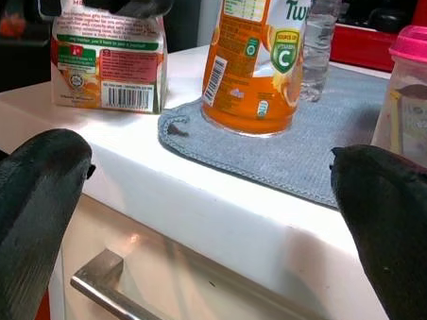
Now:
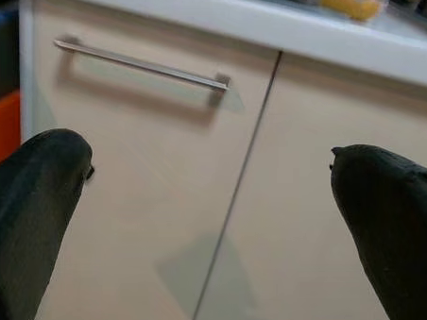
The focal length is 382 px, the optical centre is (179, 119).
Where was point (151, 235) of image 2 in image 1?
out of view
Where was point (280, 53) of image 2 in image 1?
out of view
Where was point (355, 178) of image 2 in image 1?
on the gripper
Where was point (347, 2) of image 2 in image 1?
out of view
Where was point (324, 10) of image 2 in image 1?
out of view
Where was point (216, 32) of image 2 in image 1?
out of view
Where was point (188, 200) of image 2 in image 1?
out of view
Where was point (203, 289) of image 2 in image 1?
out of view
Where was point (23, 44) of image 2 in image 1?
hidden
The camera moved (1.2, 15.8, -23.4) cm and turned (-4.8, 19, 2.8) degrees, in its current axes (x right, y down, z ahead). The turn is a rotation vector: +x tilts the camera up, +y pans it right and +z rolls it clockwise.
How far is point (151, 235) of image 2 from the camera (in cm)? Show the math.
Same point in image 1: out of view, so can't triangulate
Estimated depth ≈ 53.7 cm
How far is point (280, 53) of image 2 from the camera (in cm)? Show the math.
Same point in image 1: out of view, so can't triangulate
Estimated depth ≈ 39.7 cm
